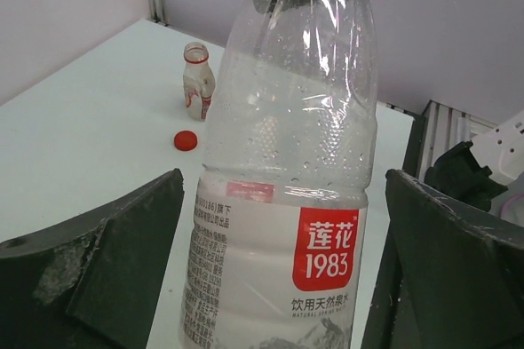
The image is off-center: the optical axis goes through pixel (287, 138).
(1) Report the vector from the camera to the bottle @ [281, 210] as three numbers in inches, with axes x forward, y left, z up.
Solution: (4.2, 0.1, -0.9)
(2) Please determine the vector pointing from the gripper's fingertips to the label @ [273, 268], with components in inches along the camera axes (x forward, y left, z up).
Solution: (-1.7, 0.1, -0.9)
